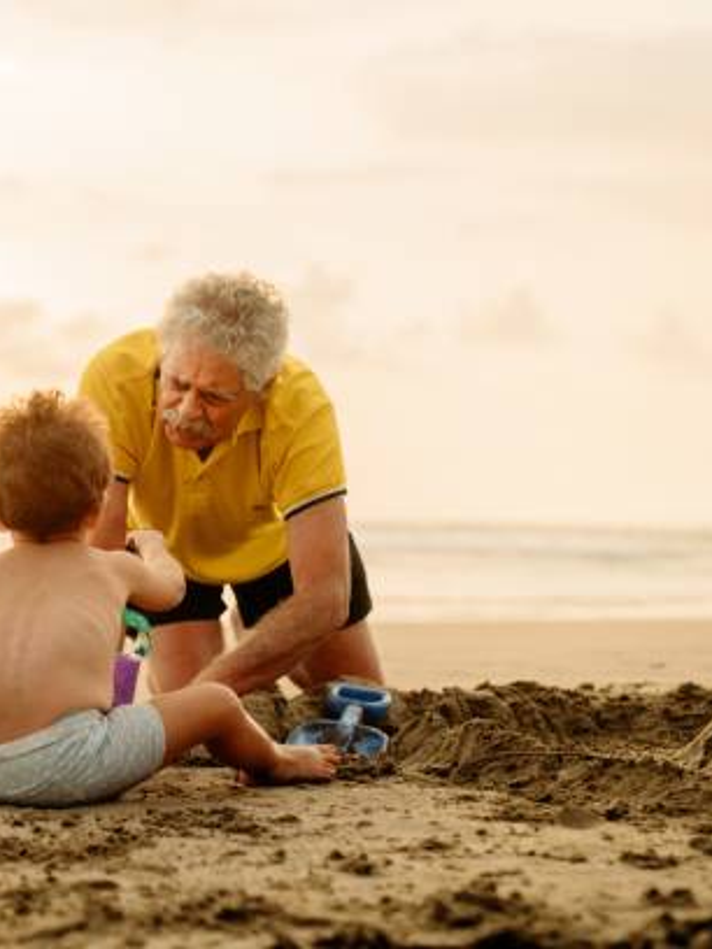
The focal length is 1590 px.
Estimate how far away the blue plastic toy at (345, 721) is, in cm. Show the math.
Opposite edges: (285, 739), (389, 738)
True span ≈ 33.4 cm
Apparent span = sqrt((389 - 285)^2 + (739 - 738)^2) = 104 px
Distance from the camera = focal length * true span / apparent span = 1590 * 33.4 / 104 = 510.6 cm
